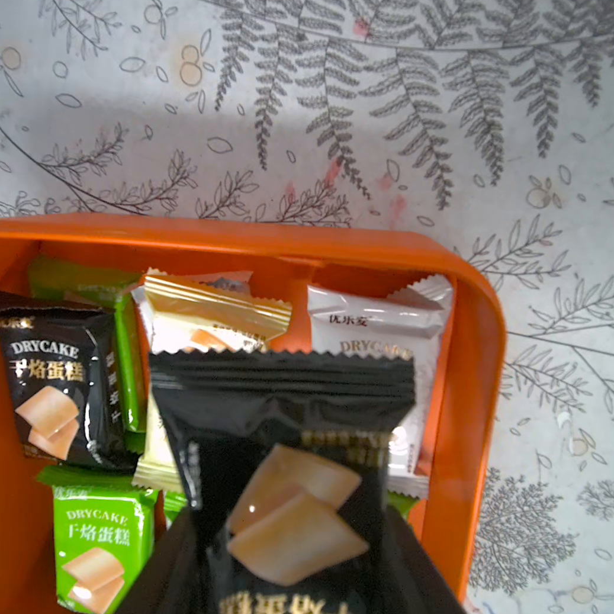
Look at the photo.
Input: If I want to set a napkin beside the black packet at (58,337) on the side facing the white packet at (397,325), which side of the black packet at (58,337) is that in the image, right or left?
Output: right
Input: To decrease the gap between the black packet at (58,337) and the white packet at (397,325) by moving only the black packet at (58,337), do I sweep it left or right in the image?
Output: right
